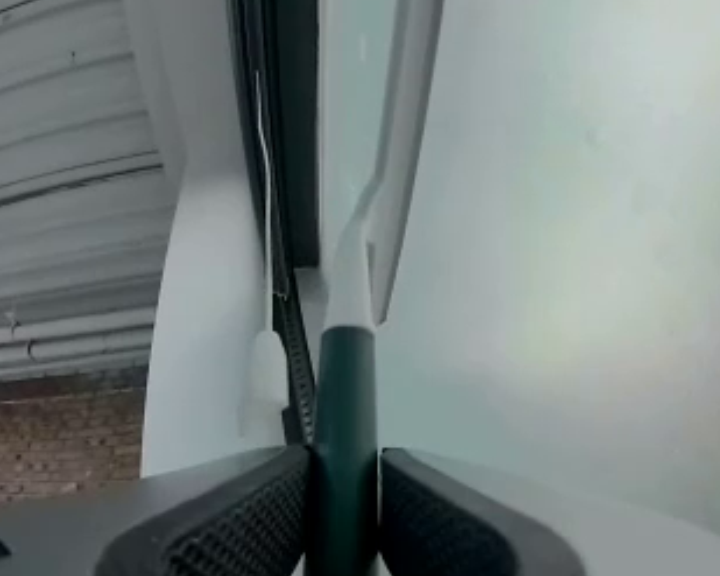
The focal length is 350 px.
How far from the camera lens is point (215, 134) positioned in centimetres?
110.3

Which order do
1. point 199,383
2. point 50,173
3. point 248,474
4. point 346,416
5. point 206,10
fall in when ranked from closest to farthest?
1. point 248,474
2. point 346,416
3. point 199,383
4. point 206,10
5. point 50,173

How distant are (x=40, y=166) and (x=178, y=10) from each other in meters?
0.985

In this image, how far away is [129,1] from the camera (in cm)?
76.4

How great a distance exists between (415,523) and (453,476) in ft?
0.053

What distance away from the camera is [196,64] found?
930 millimetres

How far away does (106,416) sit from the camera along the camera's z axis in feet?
5.048

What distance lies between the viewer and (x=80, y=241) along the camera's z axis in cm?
148.8

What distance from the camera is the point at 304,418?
1.618 feet

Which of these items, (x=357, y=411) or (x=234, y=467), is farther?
(x=357, y=411)

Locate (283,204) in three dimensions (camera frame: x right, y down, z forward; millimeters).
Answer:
(-117, -128, 522)

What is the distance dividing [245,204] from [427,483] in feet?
3.205

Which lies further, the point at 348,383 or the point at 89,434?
the point at 89,434

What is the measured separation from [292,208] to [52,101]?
4.396 feet

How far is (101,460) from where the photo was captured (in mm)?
1392

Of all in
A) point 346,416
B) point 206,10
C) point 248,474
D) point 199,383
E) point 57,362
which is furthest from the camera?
point 57,362

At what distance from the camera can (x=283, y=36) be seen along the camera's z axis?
35.8cm

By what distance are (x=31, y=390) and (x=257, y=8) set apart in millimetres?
2337

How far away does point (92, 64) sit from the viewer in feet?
3.219

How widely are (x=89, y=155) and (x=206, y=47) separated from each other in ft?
2.543

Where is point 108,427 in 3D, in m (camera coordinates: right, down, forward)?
(-1.284, 0.721, 1.502)

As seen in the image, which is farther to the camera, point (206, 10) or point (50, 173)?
point (50, 173)

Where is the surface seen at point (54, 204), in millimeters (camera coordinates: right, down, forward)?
(-1429, -393, 1312)
